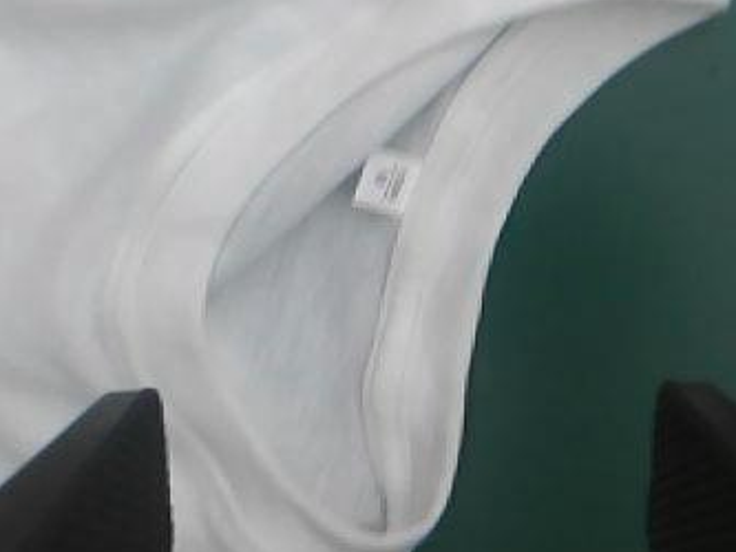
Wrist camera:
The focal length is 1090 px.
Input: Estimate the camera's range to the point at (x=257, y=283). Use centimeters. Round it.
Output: Approximately 29 cm.
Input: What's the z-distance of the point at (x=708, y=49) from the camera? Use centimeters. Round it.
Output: 27 cm or so.
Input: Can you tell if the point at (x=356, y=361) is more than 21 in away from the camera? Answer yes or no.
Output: No.
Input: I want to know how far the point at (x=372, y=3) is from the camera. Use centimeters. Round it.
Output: Approximately 28 cm.
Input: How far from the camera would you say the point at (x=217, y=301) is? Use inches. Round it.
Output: Estimated at 12 in.
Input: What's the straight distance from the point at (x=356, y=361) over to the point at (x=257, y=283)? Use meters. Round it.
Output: Just about 0.03 m.
